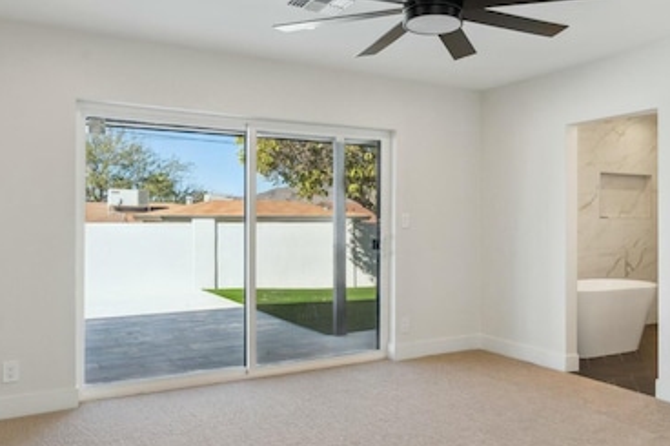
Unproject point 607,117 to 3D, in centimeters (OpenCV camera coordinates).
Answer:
(204, -79, 450)

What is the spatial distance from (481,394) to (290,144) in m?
2.47

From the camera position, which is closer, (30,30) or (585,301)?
(30,30)

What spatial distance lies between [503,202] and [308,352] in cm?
216

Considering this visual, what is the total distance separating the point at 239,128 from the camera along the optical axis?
5.05 meters

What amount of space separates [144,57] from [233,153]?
0.92 metres

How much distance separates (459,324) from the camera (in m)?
5.78

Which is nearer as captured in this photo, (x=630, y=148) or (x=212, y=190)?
(x=212, y=190)

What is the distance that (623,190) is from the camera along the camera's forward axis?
21.9 feet

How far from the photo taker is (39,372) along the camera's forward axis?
4.34m

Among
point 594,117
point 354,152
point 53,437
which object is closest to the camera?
point 53,437

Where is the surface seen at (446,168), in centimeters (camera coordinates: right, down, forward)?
(104, -50, 574)

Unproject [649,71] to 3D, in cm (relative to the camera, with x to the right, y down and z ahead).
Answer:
(218, -105, 413)

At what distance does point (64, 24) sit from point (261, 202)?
175 centimetres

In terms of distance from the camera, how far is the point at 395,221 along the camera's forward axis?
5.50 m

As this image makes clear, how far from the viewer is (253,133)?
16.7ft

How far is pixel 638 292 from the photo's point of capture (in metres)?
5.36

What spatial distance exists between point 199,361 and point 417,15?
3.33 meters

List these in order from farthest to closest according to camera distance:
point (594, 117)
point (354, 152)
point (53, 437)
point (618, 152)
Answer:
point (618, 152)
point (354, 152)
point (594, 117)
point (53, 437)

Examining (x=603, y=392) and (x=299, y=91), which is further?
(x=299, y=91)

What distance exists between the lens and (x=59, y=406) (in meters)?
4.36

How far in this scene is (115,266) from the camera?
4.76 m

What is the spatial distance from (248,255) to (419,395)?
67.1 inches
